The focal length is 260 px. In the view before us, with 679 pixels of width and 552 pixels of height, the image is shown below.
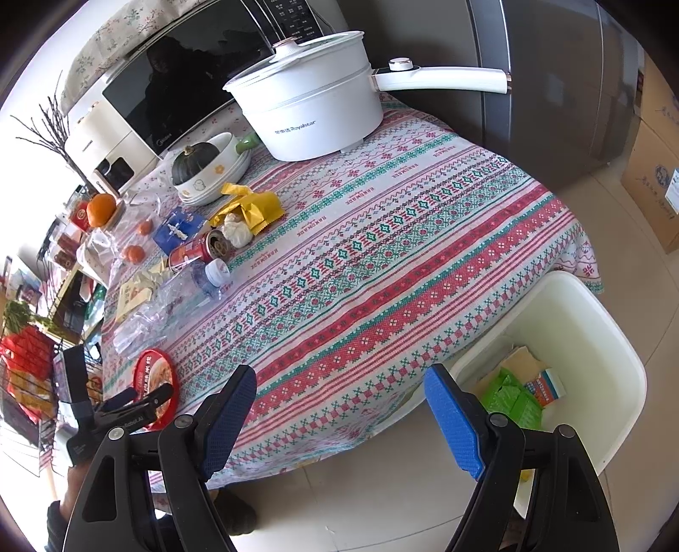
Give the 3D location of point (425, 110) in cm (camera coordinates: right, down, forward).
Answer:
(21.2, -47.8, 51.2)

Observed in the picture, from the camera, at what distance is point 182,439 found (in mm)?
61

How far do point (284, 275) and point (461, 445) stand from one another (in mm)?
255

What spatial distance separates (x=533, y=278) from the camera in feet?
0.656

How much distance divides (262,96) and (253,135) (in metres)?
0.117

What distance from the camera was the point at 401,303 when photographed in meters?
0.229

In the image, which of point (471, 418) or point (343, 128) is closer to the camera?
point (471, 418)

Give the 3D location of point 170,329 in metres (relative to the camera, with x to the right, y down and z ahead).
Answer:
(-0.251, 0.045, 0.323)

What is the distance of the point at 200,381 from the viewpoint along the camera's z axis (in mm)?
267

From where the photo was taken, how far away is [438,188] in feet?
0.899

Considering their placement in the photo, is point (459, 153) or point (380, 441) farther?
point (380, 441)

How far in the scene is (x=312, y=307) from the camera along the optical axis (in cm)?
25.8

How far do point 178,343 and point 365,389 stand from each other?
26.5cm

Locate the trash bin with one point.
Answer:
(611, 340)

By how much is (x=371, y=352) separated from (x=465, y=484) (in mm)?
399

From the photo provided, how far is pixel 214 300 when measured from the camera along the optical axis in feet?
1.022

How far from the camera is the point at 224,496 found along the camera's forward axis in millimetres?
479

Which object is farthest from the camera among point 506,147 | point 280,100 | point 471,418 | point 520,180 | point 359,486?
point 359,486
